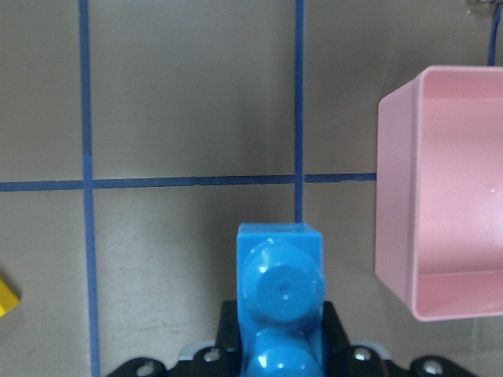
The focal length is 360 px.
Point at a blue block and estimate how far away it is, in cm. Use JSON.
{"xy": [280, 255], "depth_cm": 13.5}
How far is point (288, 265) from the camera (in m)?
0.132
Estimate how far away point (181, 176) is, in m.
0.409
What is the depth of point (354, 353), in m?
0.113
